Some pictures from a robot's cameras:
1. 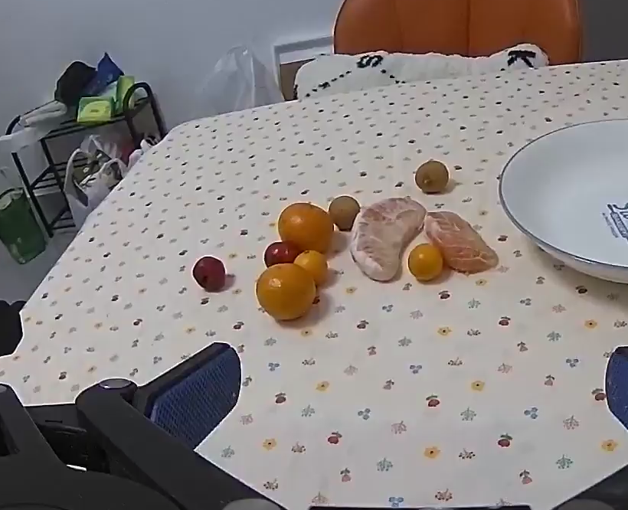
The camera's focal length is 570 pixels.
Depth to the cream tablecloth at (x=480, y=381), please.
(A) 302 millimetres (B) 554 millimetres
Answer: (A) 302 millimetres
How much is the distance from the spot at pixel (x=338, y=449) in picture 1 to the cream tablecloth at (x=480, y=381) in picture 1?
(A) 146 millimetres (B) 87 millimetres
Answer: (B) 87 millimetres
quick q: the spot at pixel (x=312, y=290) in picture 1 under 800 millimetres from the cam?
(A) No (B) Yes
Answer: (B) Yes
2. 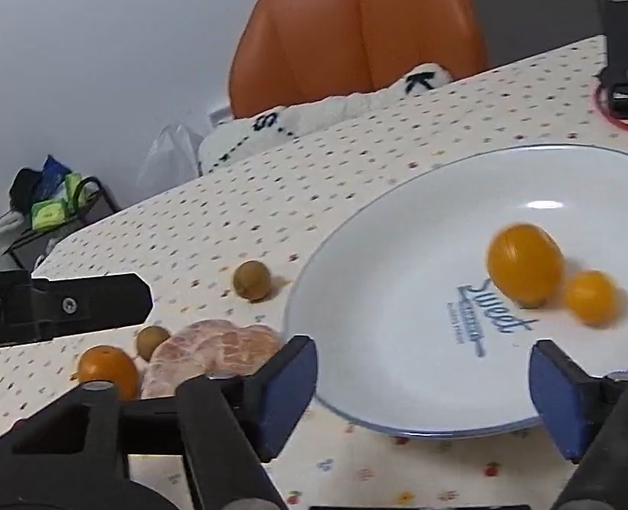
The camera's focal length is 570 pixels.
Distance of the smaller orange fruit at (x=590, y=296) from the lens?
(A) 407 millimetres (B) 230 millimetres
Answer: (B) 230 millimetres
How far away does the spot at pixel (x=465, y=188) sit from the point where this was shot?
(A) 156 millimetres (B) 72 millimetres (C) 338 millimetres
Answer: (C) 338 millimetres
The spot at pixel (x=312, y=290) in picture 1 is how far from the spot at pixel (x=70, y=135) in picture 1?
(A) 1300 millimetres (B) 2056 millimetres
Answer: (B) 2056 millimetres
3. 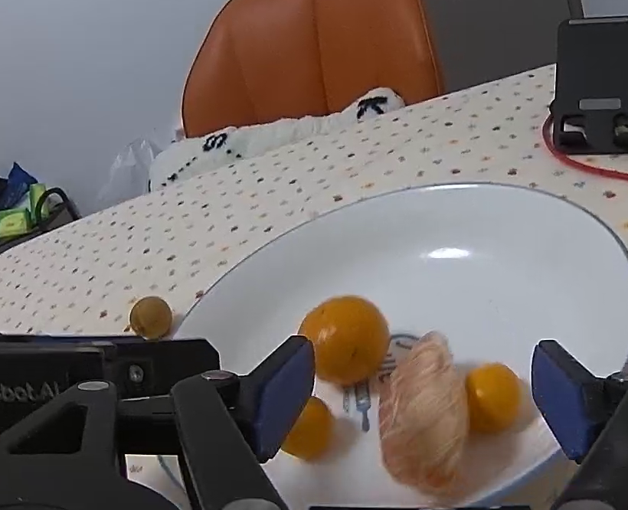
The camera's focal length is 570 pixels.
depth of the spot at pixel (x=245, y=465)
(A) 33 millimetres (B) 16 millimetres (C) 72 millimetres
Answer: (C) 72 millimetres
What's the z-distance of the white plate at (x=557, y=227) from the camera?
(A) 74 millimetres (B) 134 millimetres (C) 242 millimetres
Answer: (C) 242 millimetres
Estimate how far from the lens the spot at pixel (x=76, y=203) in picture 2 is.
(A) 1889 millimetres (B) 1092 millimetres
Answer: (A) 1889 millimetres
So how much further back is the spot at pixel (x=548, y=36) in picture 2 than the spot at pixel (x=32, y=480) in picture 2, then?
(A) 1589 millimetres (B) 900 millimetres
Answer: (A) 1589 millimetres
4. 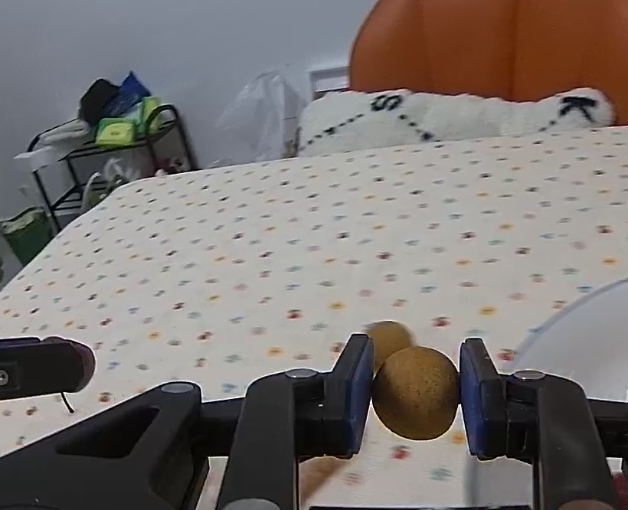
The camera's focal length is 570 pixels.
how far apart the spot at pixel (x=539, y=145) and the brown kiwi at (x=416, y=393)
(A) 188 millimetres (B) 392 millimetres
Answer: (B) 392 millimetres
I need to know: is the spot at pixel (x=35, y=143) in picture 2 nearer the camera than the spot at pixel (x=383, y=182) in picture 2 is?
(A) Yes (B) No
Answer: (B) No
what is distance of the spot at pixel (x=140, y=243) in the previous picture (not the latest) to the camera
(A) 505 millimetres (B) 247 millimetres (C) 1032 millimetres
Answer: (A) 505 millimetres
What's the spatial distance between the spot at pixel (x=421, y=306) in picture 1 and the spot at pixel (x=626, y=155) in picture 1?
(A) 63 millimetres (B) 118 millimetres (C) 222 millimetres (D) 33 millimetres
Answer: (C) 222 millimetres
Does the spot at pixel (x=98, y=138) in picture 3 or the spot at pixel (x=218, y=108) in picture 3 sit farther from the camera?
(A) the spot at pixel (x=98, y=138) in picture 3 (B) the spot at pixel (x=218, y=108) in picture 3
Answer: (A) the spot at pixel (x=98, y=138) in picture 3
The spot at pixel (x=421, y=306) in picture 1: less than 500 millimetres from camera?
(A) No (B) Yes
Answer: (B) Yes
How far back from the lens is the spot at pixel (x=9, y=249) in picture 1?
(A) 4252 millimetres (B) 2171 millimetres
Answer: (B) 2171 millimetres
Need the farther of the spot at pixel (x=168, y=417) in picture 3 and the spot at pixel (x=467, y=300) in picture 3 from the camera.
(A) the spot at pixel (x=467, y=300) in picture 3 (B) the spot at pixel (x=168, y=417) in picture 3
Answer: (A) the spot at pixel (x=467, y=300) in picture 3
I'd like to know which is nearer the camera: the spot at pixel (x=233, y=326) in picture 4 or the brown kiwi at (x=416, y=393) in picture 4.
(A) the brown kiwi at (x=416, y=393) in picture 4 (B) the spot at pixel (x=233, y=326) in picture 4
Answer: (A) the brown kiwi at (x=416, y=393) in picture 4
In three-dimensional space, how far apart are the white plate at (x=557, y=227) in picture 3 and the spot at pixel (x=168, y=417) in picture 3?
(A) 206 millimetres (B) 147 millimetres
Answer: (A) 206 millimetres
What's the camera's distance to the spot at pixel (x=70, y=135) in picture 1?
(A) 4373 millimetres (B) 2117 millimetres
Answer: (B) 2117 millimetres
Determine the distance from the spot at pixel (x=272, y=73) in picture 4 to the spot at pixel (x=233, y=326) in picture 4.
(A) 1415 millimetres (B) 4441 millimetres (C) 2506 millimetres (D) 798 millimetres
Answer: (A) 1415 millimetres
